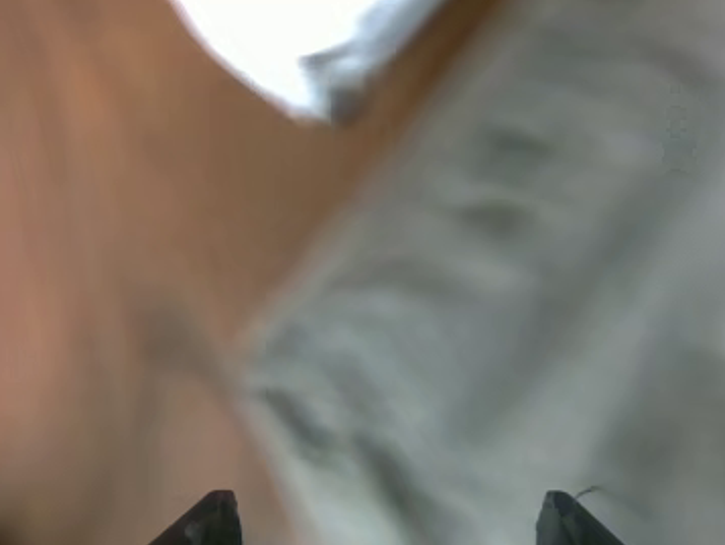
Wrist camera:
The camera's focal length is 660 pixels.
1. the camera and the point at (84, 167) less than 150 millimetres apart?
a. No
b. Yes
a.
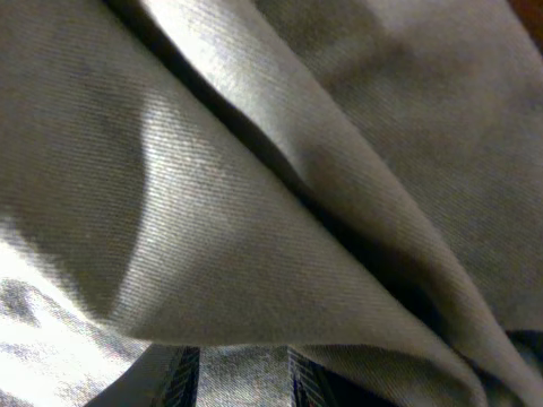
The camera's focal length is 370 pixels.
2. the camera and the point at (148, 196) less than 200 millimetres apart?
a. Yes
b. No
a.
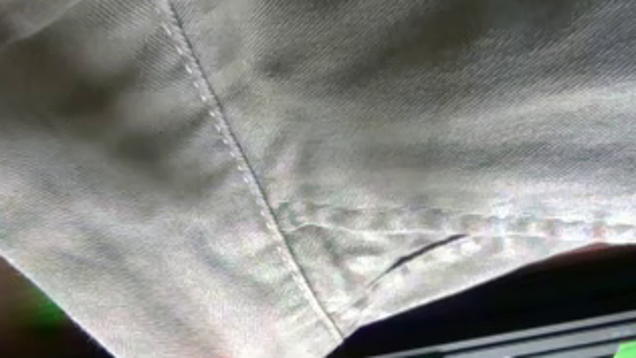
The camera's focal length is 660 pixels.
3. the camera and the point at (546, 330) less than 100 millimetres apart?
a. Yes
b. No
b.
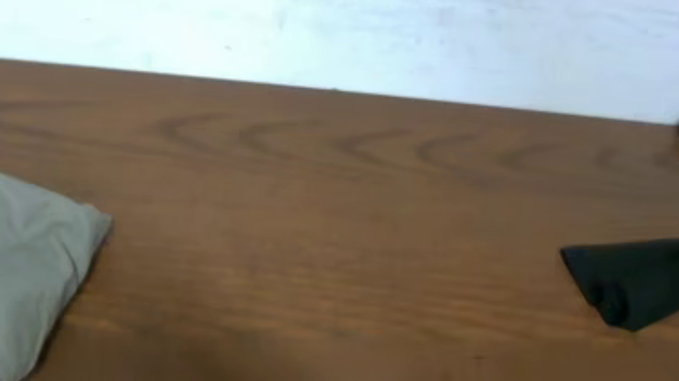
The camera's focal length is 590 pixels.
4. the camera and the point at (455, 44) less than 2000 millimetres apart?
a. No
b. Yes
b.
